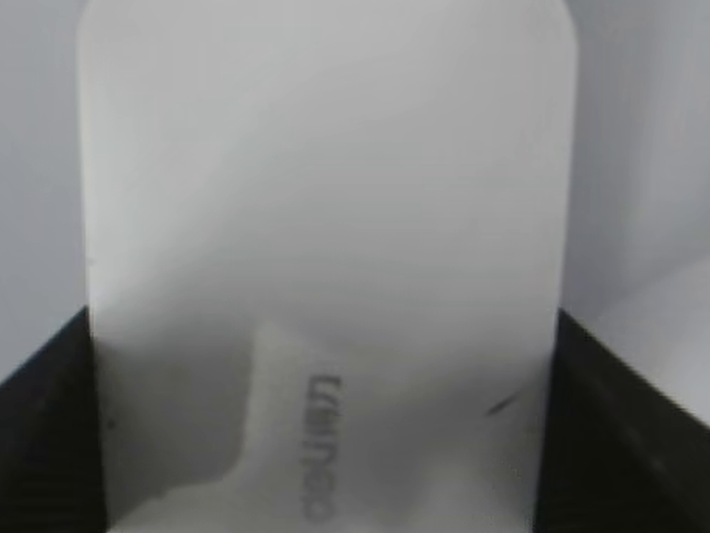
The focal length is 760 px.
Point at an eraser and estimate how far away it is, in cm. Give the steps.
Location: (323, 184)
Opposite edges: (87, 260), (562, 260)
Span in the image = 562 - 87 = 475 px
Physical span ≈ 6.0 cm
Distance from the camera = focal length × physical span / span in the image = 760 × 6.0 / 475 = 9.6 cm
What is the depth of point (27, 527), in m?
0.079
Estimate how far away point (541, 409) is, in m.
0.100
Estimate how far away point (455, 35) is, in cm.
9.1
